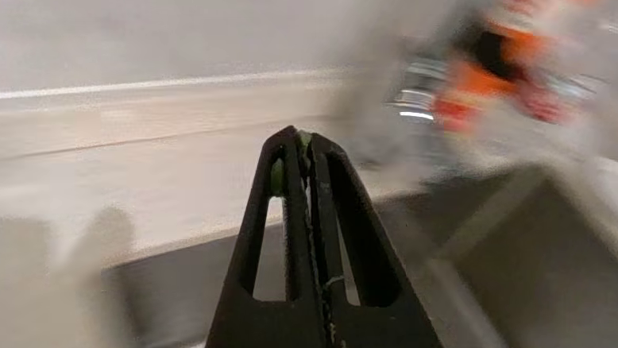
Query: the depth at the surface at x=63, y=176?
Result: About 35.6cm.
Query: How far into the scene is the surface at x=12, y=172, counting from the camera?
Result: About 33.8cm.
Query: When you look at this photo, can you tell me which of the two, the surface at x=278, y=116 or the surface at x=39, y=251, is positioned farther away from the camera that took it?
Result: The surface at x=278, y=116.
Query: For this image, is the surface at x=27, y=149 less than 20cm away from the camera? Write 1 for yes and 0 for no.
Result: 0
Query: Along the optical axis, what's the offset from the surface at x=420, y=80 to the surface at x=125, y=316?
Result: About -13.8cm.
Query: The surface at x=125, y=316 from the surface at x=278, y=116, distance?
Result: About 23.6cm.
